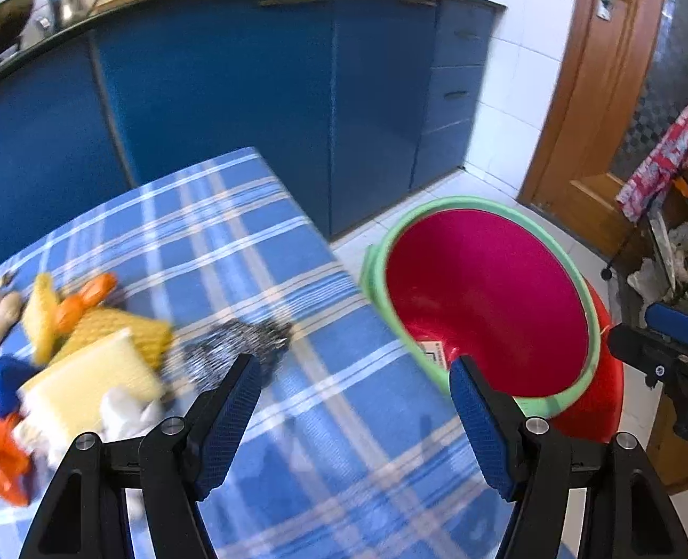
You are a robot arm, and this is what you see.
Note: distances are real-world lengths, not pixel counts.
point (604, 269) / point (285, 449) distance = 1309mm.
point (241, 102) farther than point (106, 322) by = 344mm.
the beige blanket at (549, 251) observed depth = No beige blanket in this image.
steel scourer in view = Yes.
